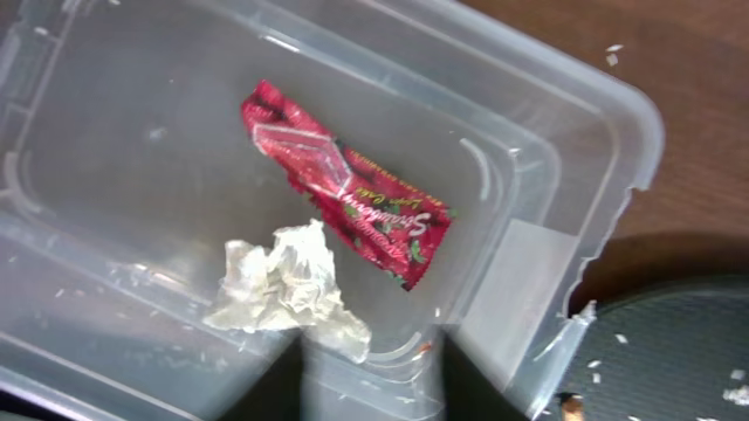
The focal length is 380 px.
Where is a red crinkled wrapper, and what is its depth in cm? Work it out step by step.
Pixel: (389, 220)
Endpoints: (242, 106), (433, 253)
Span in the image = √((433 - 242)² + (253 - 106)²) = 241 px
True span ≈ 13.5 cm
Distance from the camera = focal length × true span / span in the image = 380 × 13.5 / 241 = 21.3 cm
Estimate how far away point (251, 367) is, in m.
0.243
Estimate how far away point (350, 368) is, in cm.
24.1
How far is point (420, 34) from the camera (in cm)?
22.6
